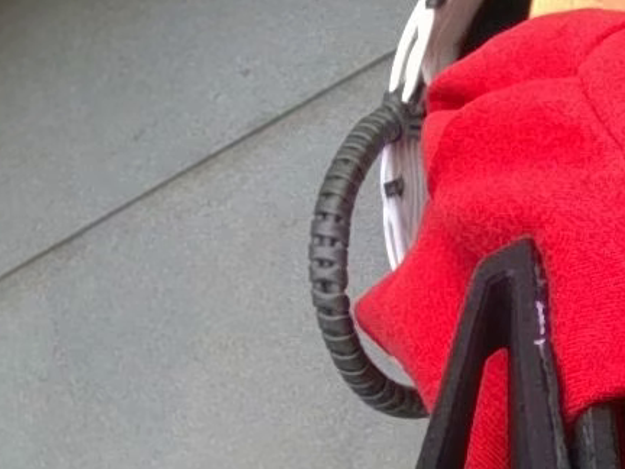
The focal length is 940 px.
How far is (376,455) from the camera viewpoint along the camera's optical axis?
0.75m

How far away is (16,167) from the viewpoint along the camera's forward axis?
749mm

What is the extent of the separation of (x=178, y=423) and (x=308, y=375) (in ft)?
0.37

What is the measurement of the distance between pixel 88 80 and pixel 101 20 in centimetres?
4.4

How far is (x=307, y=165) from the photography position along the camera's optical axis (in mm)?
719

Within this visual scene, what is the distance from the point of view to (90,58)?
730mm

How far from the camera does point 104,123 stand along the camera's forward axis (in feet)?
2.41

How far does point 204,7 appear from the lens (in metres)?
0.71

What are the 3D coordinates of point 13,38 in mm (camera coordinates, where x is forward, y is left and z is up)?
(735, 211, 139)

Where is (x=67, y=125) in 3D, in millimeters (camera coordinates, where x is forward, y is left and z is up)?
(739, 176, 78)

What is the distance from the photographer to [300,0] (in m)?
0.70

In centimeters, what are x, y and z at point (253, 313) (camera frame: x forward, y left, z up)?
(74.2, 4.2, -6.2)

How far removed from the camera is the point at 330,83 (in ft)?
2.33

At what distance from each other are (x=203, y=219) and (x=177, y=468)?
0.20 m

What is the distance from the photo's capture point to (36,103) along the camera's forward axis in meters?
0.74
